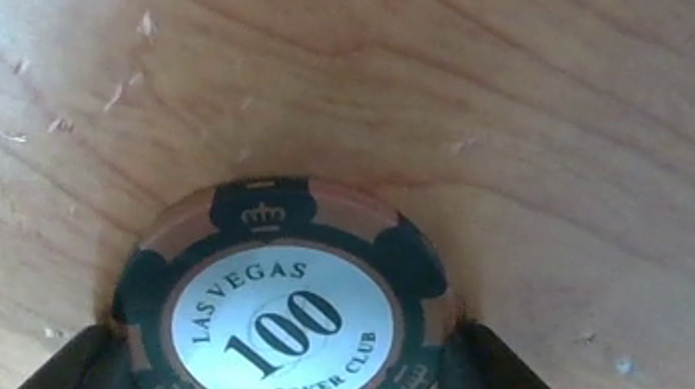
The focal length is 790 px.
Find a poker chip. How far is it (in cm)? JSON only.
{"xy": [280, 300], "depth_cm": 8.6}
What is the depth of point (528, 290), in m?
0.09
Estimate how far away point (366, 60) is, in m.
0.08
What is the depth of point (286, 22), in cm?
7.7
